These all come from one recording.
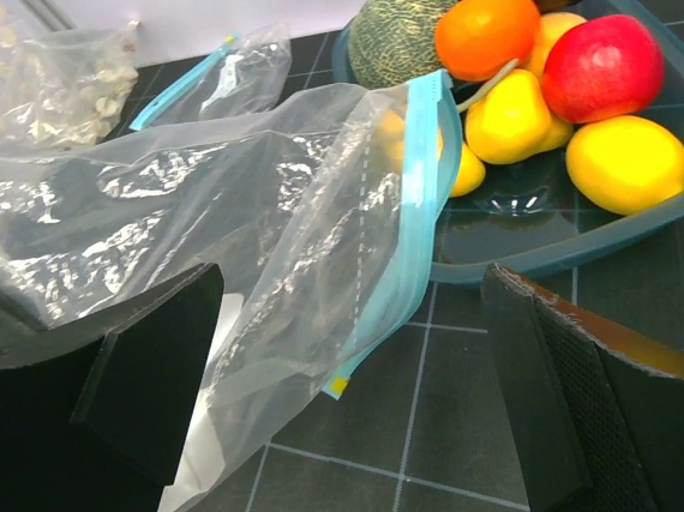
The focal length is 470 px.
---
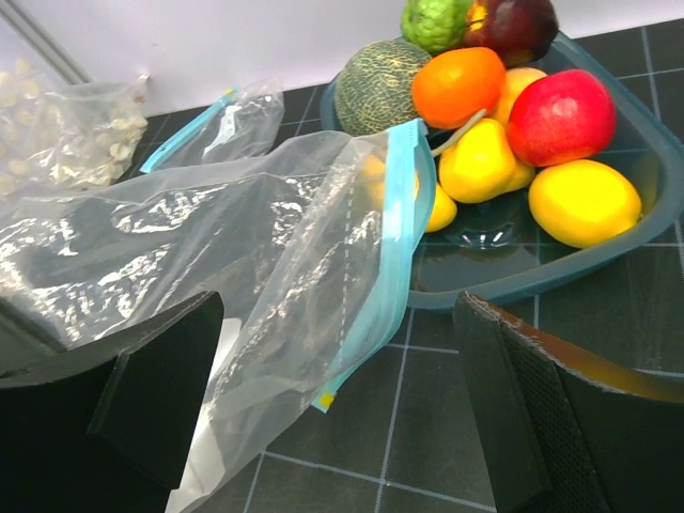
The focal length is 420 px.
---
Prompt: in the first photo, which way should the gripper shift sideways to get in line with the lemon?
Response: right

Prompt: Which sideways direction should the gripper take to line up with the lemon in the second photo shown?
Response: right

